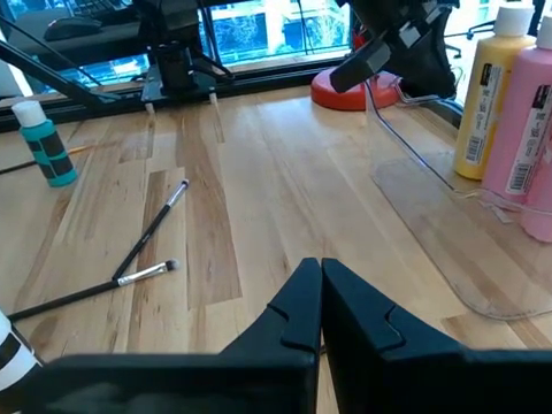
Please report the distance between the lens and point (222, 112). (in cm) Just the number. 61
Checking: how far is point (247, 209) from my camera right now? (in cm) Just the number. 39
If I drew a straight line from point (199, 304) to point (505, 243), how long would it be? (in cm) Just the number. 26
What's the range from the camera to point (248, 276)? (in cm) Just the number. 31
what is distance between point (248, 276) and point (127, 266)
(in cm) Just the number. 11
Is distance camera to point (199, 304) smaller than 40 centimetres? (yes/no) Yes.
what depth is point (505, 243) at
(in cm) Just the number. 32
